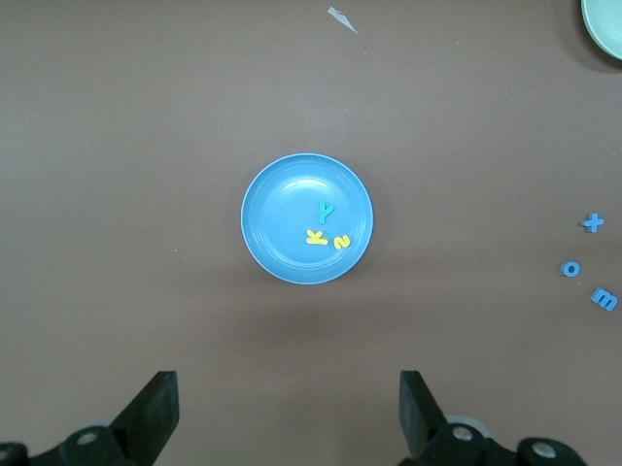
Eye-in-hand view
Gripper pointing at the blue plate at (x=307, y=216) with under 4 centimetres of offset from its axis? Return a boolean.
False
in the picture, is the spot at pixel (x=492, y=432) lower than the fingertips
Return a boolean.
True
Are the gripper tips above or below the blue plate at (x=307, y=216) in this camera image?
Below
